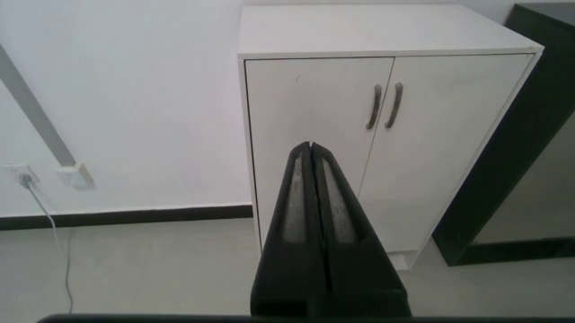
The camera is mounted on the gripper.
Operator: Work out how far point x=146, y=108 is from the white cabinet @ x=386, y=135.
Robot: ~601 mm.
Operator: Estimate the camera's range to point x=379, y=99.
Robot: ~484 mm.
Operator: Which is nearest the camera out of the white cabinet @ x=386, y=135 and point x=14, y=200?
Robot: The white cabinet @ x=386, y=135.
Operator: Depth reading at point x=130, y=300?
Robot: ~884 mm.
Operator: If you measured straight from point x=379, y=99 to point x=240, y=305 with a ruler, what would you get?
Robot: ~725 mm.
